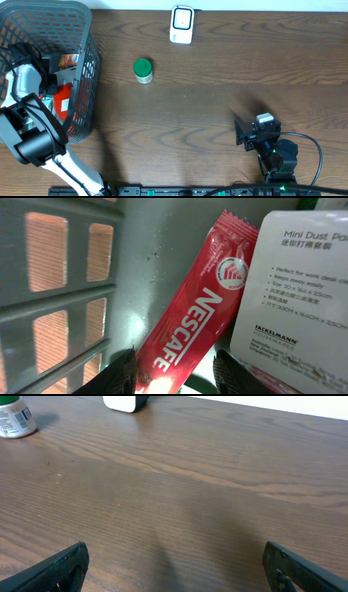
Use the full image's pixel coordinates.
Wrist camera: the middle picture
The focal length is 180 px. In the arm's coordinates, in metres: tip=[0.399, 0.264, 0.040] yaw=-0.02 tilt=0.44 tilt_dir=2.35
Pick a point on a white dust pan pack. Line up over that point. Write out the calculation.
White dust pan pack: at (294, 279)
Where the gripper would land: (173, 357)
Gap right in the picture ≈ 0.048 m
Gap up in the picture ≈ 0.044 m
Picture right, in the arm's axes = (cos(yaw), sin(yaw)) = (cos(-0.02), sin(-0.02)) = (1.000, -0.020)
Picture up, in the arm's axes = (-sin(yaw), cos(yaw)) = (0.020, 1.000)
Move = gap right × picture right + gap up × picture up = 0.048 × (1.000, -0.020) + 0.044 × (0.020, 1.000) = (0.049, 0.043) m
Target = tip + move = (0.399, 0.264) + (0.049, 0.043) = (0.448, 0.307) m
Length of the move = √(0.049² + 0.043²) = 0.065 m
Lined up already (within 0.02 m)? 0.065 ≥ 0.02, so no
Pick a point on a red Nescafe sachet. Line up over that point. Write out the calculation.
Red Nescafe sachet: at (201, 301)
Where the gripper would land: (173, 357)
Gap right in the picture ≈ 0.014 m
Gap up in the picture ≈ 0.032 m
Picture right, in the arm's axes = (cos(yaw), sin(yaw)) = (cos(-0.02), sin(-0.02)) = (1.000, -0.020)
Picture up, in the arm's axes = (-sin(yaw), cos(yaw)) = (0.020, 1.000)
Move = gap right × picture right + gap up × picture up = 0.014 × (1.000, -0.020) + 0.032 × (0.020, 1.000) = (0.015, 0.032) m
Target = tip + move = (0.399, 0.264) + (0.015, 0.032) = (0.414, 0.296) m
Length of the move = √(0.015² + 0.032²) = 0.035 m
Lined up already (within 0.02 m)? 0.035 ≥ 0.02, so no
